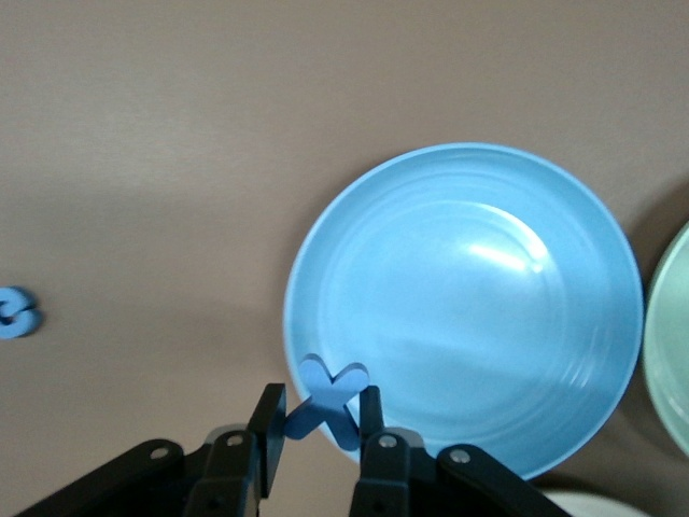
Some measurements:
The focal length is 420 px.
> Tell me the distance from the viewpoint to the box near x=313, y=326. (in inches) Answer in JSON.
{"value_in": null}
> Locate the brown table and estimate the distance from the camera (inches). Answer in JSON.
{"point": [162, 162], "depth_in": 9.9}
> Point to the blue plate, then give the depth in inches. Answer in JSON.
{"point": [463, 312], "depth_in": 9.9}
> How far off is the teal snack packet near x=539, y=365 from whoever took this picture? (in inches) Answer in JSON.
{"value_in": null}
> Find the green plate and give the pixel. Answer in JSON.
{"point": [673, 345]}
